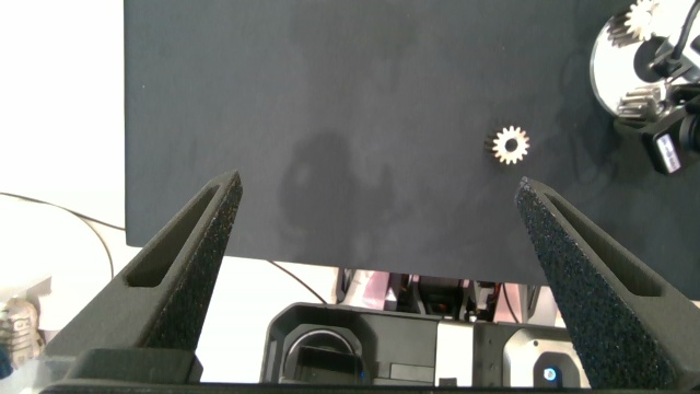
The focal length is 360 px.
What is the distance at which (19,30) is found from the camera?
1.068 meters

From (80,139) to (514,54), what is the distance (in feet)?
4.250

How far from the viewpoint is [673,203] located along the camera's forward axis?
43.6cm

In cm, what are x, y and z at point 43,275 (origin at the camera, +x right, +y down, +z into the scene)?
(-107.2, 27.6, 123.0)

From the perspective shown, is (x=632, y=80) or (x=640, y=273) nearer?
(x=640, y=273)

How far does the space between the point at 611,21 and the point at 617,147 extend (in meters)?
0.142

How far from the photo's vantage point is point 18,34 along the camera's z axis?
1071 mm

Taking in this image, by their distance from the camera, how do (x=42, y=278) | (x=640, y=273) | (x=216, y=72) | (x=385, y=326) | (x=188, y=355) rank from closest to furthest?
(x=188, y=355), (x=640, y=273), (x=216, y=72), (x=385, y=326), (x=42, y=278)

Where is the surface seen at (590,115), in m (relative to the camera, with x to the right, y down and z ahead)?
(0.281, -0.095, 0.411)

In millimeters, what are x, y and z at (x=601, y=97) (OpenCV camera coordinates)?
(288, -113, 403)

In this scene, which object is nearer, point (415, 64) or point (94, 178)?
point (415, 64)

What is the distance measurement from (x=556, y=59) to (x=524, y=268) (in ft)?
0.823

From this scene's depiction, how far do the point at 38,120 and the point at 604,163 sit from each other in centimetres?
149.1

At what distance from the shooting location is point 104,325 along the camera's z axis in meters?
0.067

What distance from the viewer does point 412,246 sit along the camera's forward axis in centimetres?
43.5

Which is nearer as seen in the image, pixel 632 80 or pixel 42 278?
pixel 632 80

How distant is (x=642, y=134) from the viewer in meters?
0.358

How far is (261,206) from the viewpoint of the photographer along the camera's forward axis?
0.417m

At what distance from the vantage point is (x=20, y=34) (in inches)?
42.15

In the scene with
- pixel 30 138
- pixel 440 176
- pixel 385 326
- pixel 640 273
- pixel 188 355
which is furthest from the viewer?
pixel 30 138

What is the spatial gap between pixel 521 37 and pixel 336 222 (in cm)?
29.5

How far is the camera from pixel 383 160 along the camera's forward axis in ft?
1.354

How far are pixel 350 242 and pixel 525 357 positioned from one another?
0.323 metres
